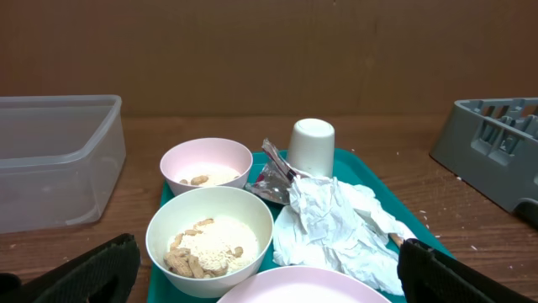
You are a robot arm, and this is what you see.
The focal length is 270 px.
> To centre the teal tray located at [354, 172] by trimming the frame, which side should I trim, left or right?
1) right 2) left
2)
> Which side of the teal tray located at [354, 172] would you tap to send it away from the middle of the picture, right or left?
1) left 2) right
1)
